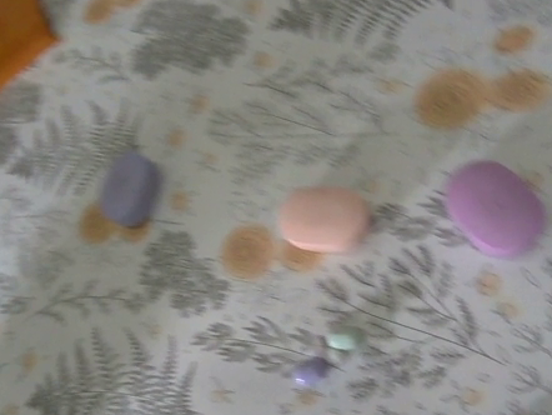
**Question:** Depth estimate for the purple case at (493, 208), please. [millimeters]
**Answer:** 273

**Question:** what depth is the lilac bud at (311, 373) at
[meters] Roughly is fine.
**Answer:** 0.30

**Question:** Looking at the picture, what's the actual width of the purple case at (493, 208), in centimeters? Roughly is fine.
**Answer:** 6

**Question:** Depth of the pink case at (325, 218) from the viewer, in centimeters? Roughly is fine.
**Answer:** 31

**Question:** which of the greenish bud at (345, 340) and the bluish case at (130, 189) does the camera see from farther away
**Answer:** bluish case

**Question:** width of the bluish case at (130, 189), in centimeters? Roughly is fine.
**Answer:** 5

